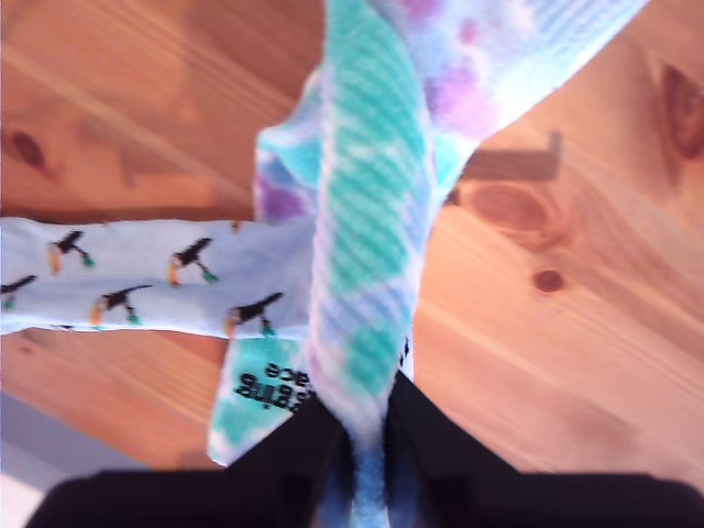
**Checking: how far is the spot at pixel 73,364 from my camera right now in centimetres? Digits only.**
26.3

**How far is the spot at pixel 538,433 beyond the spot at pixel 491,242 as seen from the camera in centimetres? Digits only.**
3.6

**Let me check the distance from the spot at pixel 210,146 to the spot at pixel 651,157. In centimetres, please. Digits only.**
18.7

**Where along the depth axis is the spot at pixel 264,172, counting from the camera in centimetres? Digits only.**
20.5

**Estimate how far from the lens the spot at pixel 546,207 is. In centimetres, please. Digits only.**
21.8

